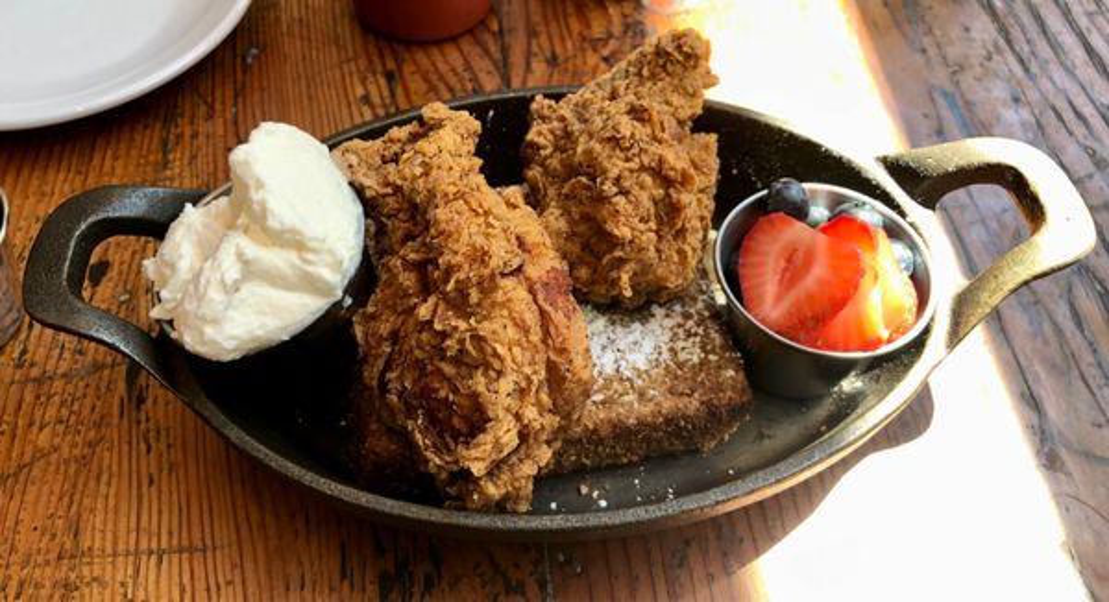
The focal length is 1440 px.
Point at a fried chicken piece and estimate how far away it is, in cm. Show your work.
Pixel: (461, 318)
Edges: (424, 111), (498, 506)
Apparent size = sqrt((498 - 424)**2 + (506 - 111)**2) = 402 px
Real size ~ 10.6 cm
Distance = focal length * real size / apparent size = 1440 * 10.6 / 402 = 38.0 cm
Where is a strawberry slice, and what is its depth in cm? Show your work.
Pixel: (871, 296)
Edges: (862, 349), (875, 228)
Apparent size = sqrt((875 - 862)**2 + (349 - 228)**2) = 122 px
Real size ~ 3.5 cm
Distance = focal length * real size / apparent size = 1440 * 3.5 / 122 = 41.3 cm
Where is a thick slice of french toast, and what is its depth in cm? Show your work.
Pixel: (629, 394)
Edges: (363, 479), (736, 357)
Apparent size = sqrt((736 - 363)**2 + (479 - 357)**2) = 392 px
Real size ~ 11.4 cm
Distance = focal length * real size / apparent size = 1440 * 11.4 / 392 = 41.9 cm
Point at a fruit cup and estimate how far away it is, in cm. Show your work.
Pixel: (792, 355)
Edges: (747, 373), (891, 211)
Apparent size = sqrt((891 - 747)**2 + (373 - 211)**2) = 217 px
Real size ~ 6.4 cm
Distance = focal length * real size / apparent size = 1440 * 6.4 / 217 = 42.5 cm
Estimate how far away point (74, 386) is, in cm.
44.1
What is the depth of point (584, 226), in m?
0.418
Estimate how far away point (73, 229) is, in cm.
39.2
